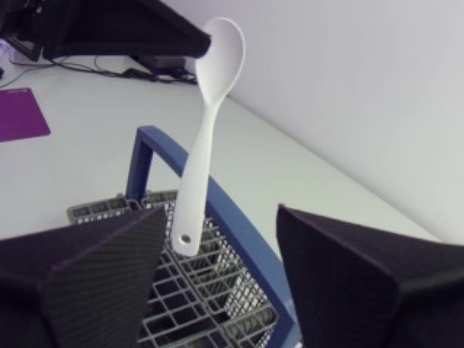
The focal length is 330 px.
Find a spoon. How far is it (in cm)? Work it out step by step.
Location: (220, 63)
Opposite edges: (174, 249), (229, 19)
Span in the image = √((229 - 174)² + (249 - 19)²) = 236 px
Real span ≈ 12.6 cm
Distance from the camera = focal length × real span / span in the image = 330 × 12.6 / 236 = 17.6 cm
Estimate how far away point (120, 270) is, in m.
0.082
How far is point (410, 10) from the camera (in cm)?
59.3
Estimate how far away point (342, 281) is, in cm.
7.0
